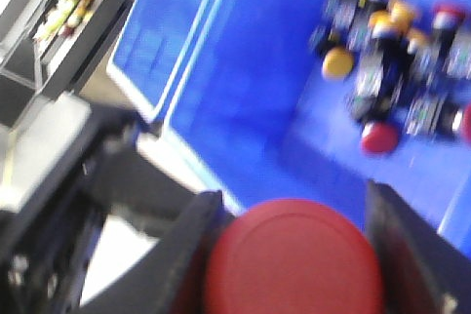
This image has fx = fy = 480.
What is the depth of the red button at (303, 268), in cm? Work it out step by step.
Real size ≈ 3.3 cm
Endpoints: (208, 268), (378, 268)
Size in the image = 378 − 208 = 170 px
Distance from the camera = focal length × real size ÷ size in the image = 480 × 3.3 ÷ 170 = 9.3 cm
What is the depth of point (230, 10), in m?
0.576
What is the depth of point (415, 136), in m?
0.467
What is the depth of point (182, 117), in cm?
57.5
